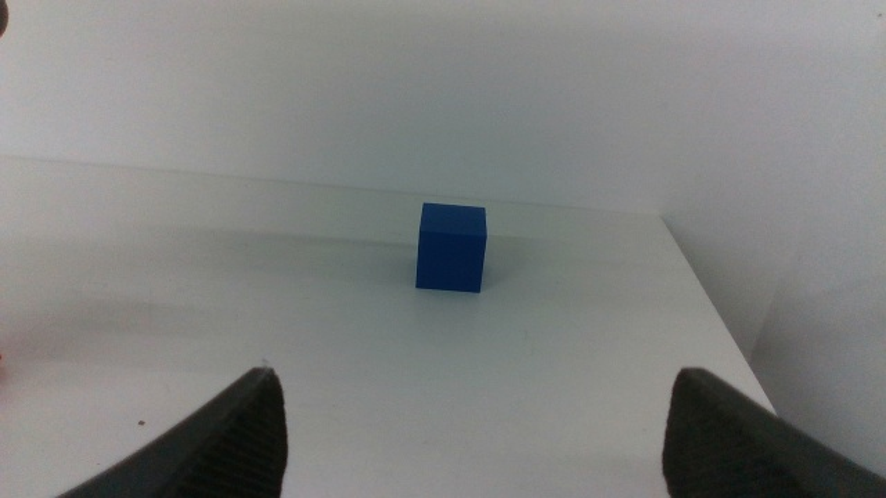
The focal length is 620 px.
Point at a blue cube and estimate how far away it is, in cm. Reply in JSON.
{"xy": [453, 223], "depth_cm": 47.7}
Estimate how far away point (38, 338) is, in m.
0.40
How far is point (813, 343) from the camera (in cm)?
59.8
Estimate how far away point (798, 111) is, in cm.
59.3
